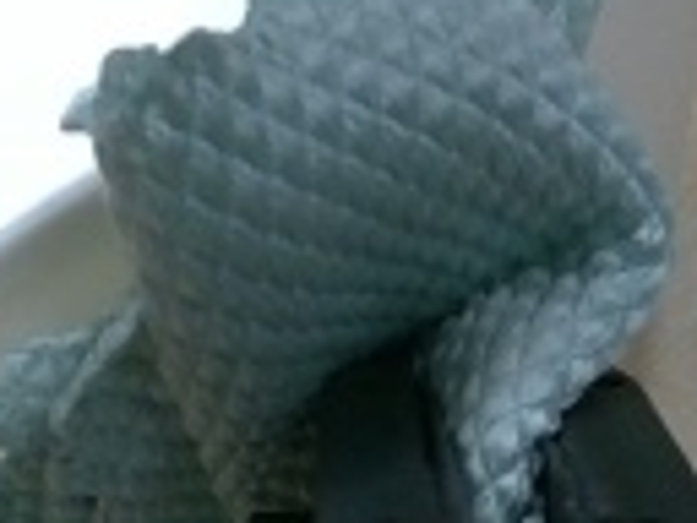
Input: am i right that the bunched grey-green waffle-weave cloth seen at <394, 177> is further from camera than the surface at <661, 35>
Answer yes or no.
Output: no
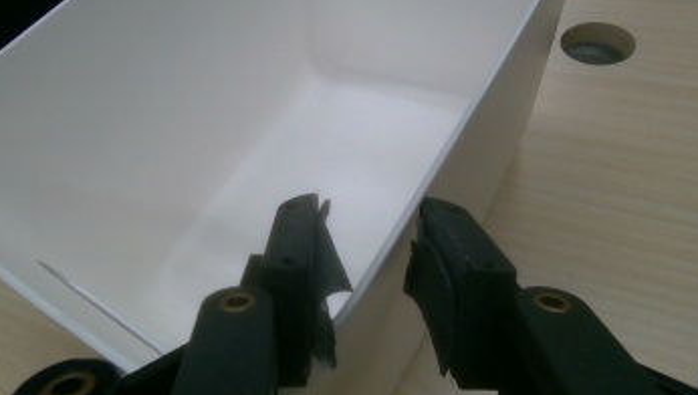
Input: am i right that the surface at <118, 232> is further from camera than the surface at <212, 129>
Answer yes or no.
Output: no
